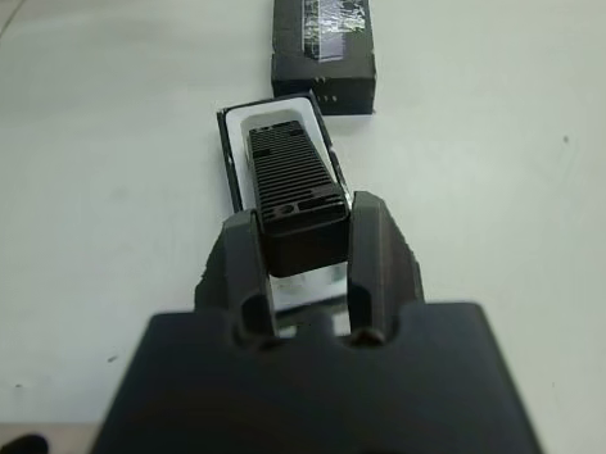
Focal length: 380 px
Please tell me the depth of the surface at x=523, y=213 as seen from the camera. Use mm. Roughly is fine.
Roughly 178 millimeters.
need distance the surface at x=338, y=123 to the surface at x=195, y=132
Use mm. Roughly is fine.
Roughly 78 millimeters.
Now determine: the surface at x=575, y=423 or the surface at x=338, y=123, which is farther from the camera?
The surface at x=338, y=123.
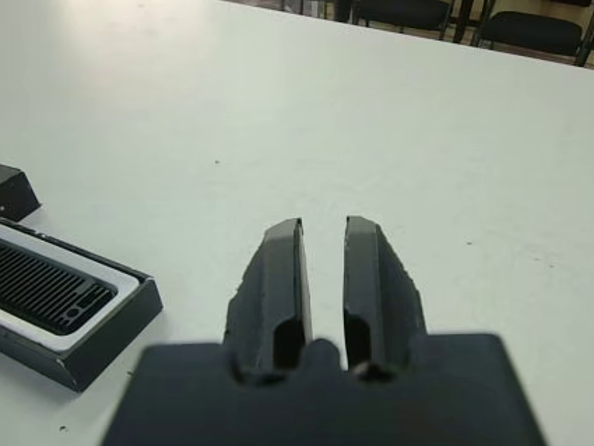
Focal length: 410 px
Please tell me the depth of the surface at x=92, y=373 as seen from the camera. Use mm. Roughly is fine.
Roughly 169 millimeters.
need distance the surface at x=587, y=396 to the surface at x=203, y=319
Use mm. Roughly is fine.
Roughly 172 millimeters.
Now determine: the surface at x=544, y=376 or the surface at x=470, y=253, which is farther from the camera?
The surface at x=470, y=253.
